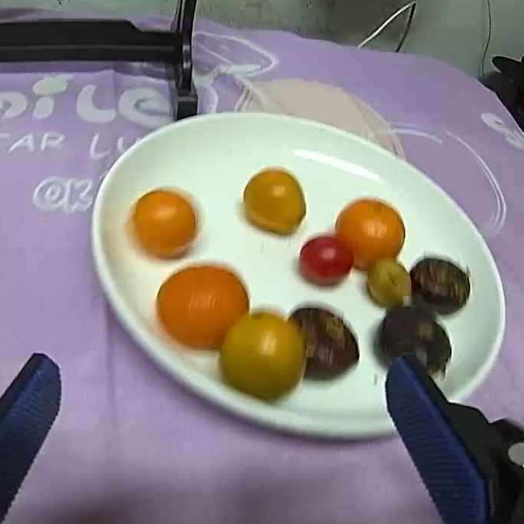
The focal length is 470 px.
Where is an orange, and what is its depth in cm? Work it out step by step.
Position in the image: (202, 299)
Edges: (174, 338), (226, 268)
Size in the image = √((226 − 174)² + (338 − 268)²) = 87 px
Physical size ≈ 4.1 cm
Distance from the camera = focal length × physical size / size in the image = 470 × 4.1 / 87 = 22.1 cm
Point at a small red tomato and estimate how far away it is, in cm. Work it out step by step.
Position in the image: (325, 261)
Edges: (326, 235), (326, 285)
Size in the image = 285 − 235 = 50 px
Physical size ≈ 2.9 cm
Distance from the camera = focal length × physical size / size in the image = 470 × 2.9 / 50 = 27.3 cm
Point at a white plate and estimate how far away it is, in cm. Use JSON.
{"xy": [206, 158], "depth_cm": 32.5}
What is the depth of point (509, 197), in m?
0.377
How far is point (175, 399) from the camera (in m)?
0.209
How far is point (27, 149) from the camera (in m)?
0.316
